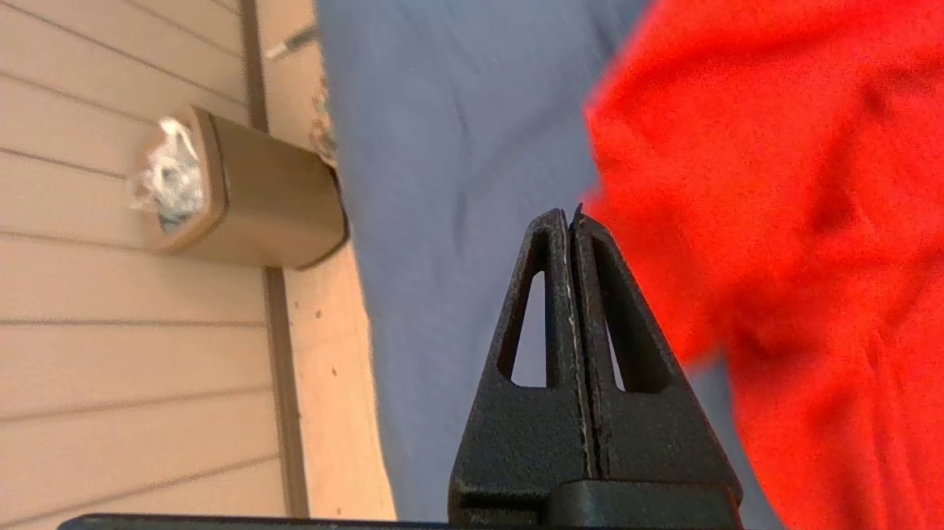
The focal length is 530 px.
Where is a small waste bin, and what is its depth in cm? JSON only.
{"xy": [269, 222], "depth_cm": 96.3}
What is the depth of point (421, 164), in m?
0.260
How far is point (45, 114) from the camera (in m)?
0.863
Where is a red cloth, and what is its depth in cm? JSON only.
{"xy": [814, 113], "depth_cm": 17.4}
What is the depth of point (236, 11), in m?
1.261
